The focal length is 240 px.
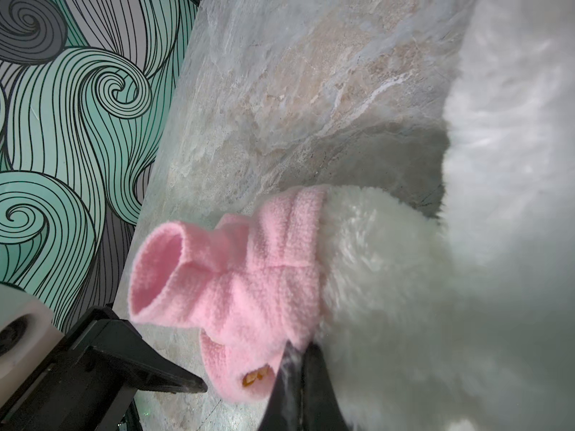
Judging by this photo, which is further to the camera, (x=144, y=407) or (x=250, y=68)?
(x=144, y=407)

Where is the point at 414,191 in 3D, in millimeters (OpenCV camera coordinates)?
(89, -15, 163)

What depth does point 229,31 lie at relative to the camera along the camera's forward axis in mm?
414

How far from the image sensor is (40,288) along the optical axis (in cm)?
55.4

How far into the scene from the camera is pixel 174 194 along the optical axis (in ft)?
1.514

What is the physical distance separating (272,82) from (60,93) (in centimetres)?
46.4

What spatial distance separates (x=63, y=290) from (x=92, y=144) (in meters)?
0.315

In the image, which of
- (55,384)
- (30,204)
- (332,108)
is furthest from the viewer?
(30,204)

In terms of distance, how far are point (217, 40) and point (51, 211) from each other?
46.8 centimetres

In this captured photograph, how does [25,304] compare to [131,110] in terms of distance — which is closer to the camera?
[25,304]

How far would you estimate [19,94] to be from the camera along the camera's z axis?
459 mm

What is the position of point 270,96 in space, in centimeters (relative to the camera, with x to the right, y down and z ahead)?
(-2.0, -13.8, 30.1)

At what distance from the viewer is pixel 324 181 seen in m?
0.219

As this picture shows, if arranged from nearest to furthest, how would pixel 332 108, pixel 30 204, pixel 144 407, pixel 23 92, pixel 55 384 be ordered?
pixel 55 384, pixel 332 108, pixel 144 407, pixel 23 92, pixel 30 204

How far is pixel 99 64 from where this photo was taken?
51.4 centimetres

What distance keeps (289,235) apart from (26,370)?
7.25 inches

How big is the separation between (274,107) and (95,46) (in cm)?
46.5

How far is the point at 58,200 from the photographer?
1.746ft

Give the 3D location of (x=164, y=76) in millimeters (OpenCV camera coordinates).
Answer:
(-287, -309, 586)

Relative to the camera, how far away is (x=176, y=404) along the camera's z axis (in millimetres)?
335

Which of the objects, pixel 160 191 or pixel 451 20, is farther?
pixel 160 191

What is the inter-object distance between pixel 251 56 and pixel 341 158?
0.780ft

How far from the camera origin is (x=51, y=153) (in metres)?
0.508
